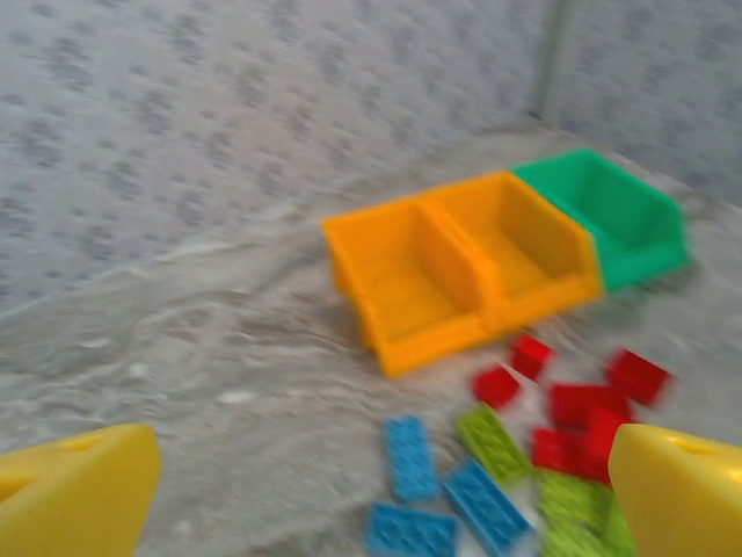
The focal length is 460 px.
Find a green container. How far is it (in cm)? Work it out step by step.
Position in the image: (634, 223)
Endpoints: (568, 153), (662, 272)
Size in pixels = √((662 − 568)² + (272 − 153)²) = 152 px
Actual size ≈ 18.3 cm
Depth = focal length × actual size ÷ size in pixels = 460 × 18.3 ÷ 152 = 55.4 cm
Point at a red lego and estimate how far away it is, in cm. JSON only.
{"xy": [640, 377], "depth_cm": 40.1}
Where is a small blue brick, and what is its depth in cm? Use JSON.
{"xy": [499, 525], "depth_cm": 32.0}
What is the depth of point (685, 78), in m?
0.657
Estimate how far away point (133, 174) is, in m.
0.528
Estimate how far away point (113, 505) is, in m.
0.079
